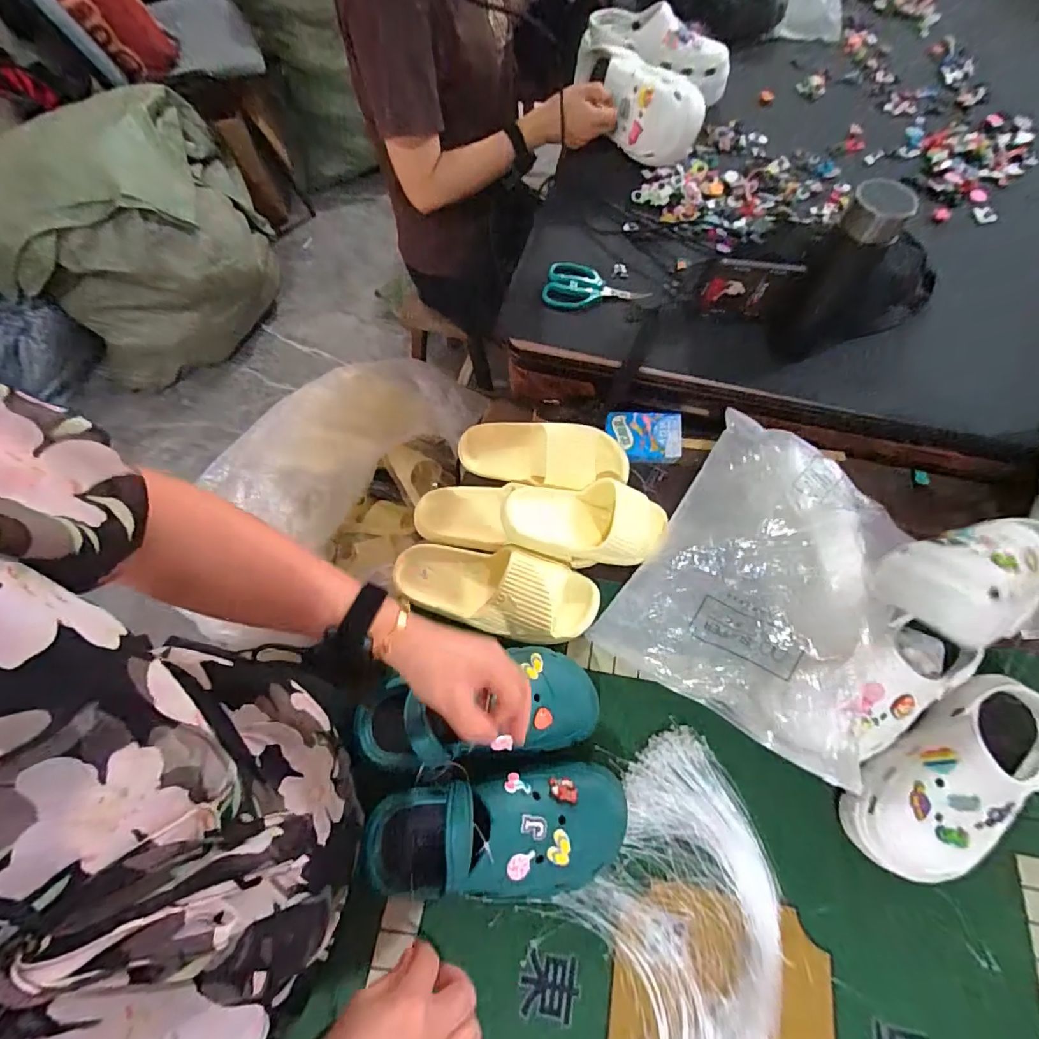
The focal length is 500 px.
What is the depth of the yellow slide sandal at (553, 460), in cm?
73.4
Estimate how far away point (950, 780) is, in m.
0.485
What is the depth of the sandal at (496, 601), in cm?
63.4
